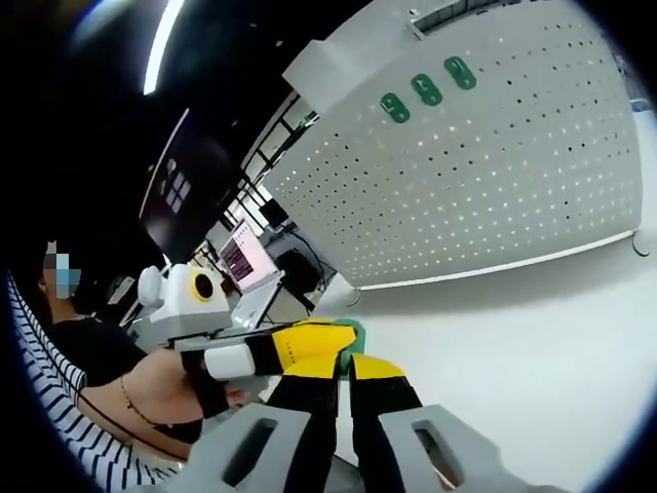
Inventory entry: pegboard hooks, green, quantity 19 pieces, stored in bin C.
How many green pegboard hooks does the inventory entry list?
The entry lists 19 pieces.
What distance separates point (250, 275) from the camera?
0.833 meters.
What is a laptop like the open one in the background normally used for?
It is normally used for computing tasks such as writing, programming and browsing.
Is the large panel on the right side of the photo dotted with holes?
Yes, it is.
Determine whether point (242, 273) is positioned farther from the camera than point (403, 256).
Yes.
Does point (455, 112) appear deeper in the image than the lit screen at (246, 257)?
No.
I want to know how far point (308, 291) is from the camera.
2.891 meters.
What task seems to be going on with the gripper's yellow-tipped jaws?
They seem to be holding a small green piece, perhaps to place it somewhere.
